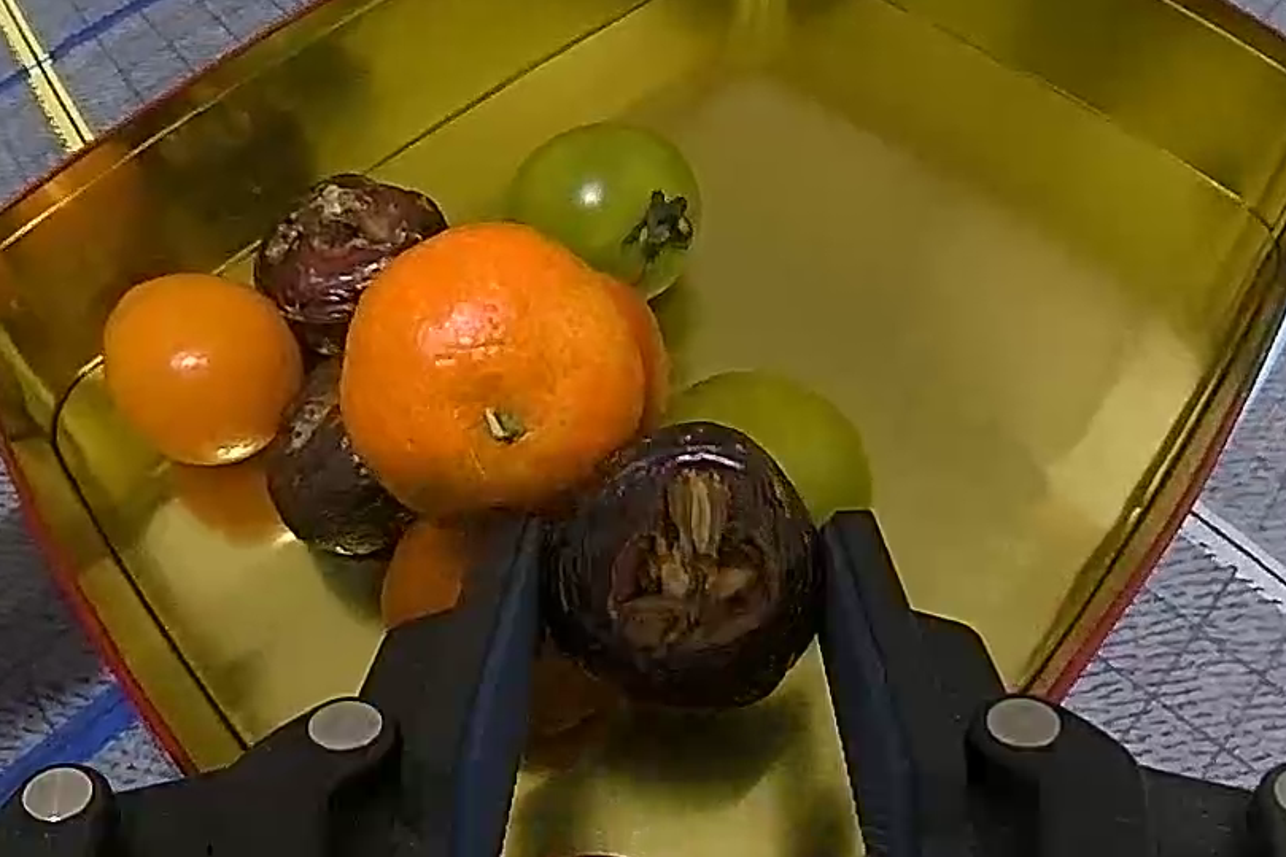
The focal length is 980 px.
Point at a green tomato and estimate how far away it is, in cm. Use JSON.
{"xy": [606, 201], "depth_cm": 17.0}
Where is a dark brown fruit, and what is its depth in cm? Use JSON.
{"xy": [684, 562], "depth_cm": 10.7}
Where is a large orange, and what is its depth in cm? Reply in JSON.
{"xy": [493, 368], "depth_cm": 11.5}
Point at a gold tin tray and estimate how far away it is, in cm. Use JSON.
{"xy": [1002, 2], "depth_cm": 23.4}
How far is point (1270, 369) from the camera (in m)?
0.186
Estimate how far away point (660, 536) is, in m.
0.109
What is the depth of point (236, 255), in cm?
20.0
